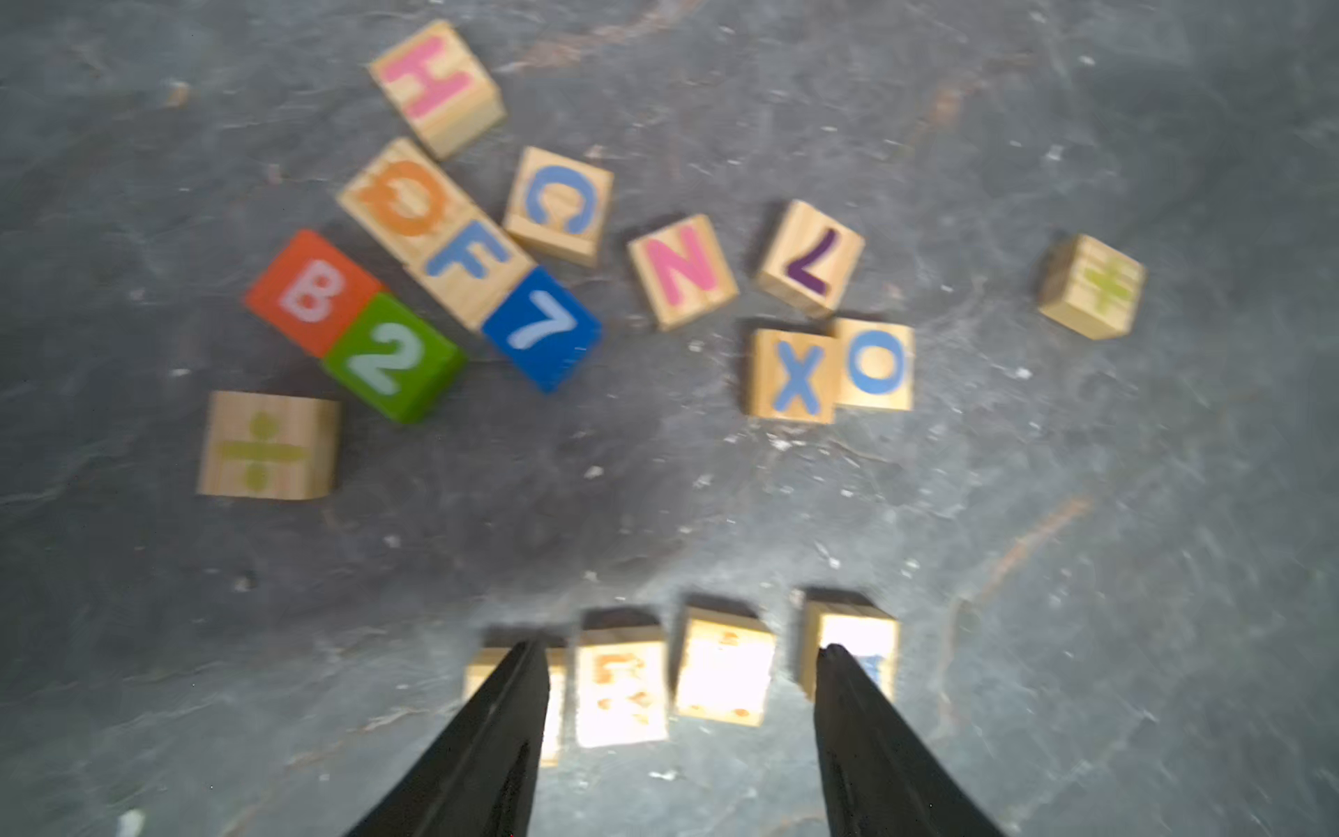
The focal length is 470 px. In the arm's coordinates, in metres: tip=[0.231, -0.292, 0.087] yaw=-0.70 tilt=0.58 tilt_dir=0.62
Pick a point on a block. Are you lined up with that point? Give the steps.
Block: pixel (272, 437)
Going straight down, the gripper lands at: (640, 575)
Offset right in the picture ≈ -0.117 m
Offset up in the picture ≈ 0.047 m
Picture right, in the arm's axes = (cos(yaw), sin(yaw)) = (cos(-0.70), sin(-0.70)) = (0.765, -0.644)
Picture up, in the arm's axes = (-sin(yaw), cos(yaw)) = (0.644, 0.765)
Move = offset right * picture right + offset up * picture up = -0.117 * (0.765, -0.644) + 0.047 * (0.644, 0.765) = (-0.059, 0.111) m
Target = tip + move = (0.231, -0.292) + (-0.059, 0.111) = (0.172, -0.181) m
Distance to move = sqrt((-0.059)^2 + 0.111^2) = 0.126 m
Lined up (within 0.02 m)? 0.126 >= 0.02, so no
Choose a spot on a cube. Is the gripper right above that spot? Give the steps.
Cube: pixel (806, 268)
Going straight down, the gripper lands at: (640, 575)
Offset right in the picture ≈ 0.059 m
Offset up in the picture ≈ 0.106 m
Picture right, in the arm's axes = (cos(yaw), sin(yaw)) = (cos(-0.70), sin(-0.70)) = (0.765, -0.644)
Picture up, in the arm's axes = (-sin(yaw), cos(yaw)) = (0.644, 0.765)
Move = offset right * picture right + offset up * picture up = 0.059 * (0.765, -0.644) + 0.106 * (0.644, 0.765) = (0.113, 0.043) m
Target = tip + move = (0.231, -0.292) + (0.113, 0.043) = (0.344, -0.249) m
Distance to move = sqrt(0.113^2 + 0.043^2) = 0.121 m
Lined up (within 0.02 m)? 0.121 >= 0.02, so no
